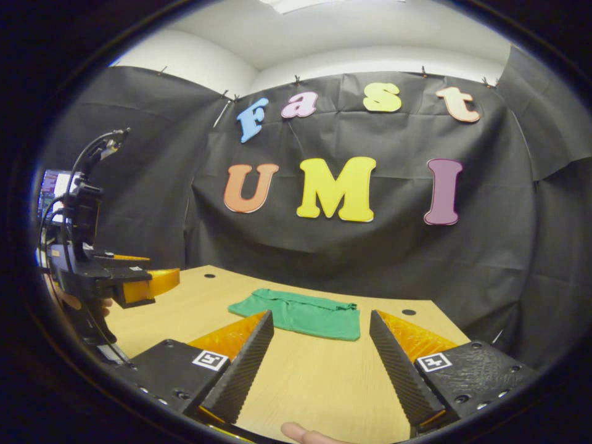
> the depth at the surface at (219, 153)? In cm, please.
Around 112.7 cm.
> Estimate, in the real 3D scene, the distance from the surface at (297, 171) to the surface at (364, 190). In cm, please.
Close to 34.1 cm.
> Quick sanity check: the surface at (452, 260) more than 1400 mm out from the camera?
no
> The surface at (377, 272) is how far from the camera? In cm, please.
Looks like 74.0 cm.
